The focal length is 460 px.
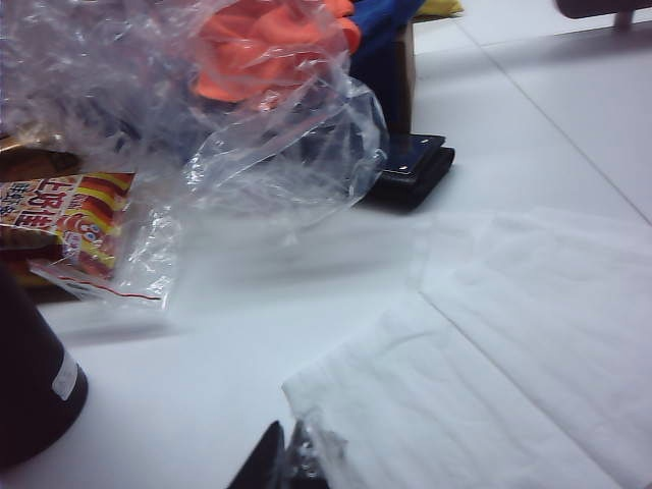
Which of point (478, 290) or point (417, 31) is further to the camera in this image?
point (417, 31)

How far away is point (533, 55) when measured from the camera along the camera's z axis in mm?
619

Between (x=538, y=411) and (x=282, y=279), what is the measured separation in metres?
0.176

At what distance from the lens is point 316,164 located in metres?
0.346

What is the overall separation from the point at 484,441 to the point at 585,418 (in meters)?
0.046

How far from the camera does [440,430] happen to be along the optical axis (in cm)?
21.5

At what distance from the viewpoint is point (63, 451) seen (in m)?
0.238

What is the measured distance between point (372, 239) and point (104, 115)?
0.261 metres

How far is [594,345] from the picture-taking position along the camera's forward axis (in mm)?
234

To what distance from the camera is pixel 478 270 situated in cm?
29.5

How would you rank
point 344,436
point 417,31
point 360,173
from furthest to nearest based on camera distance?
point 417,31
point 360,173
point 344,436

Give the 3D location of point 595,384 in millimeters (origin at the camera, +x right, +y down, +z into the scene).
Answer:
(123, 66, 218)

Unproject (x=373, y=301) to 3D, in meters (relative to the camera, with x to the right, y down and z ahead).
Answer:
(0.026, 0.037, 0.293)

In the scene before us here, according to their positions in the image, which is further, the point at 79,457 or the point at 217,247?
the point at 217,247

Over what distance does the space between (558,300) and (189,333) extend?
221 mm

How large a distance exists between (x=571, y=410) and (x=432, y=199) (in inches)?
7.95

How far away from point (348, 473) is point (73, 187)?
31.8 centimetres

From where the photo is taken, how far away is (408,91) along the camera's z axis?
1.521 feet

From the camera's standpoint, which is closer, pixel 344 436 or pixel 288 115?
pixel 344 436

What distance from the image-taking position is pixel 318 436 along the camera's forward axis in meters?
0.224

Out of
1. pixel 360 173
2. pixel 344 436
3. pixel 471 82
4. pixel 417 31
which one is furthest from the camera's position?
pixel 417 31

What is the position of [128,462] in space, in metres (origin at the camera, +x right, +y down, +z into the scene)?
(-0.100, 0.108, 0.229)

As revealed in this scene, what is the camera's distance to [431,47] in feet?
2.338
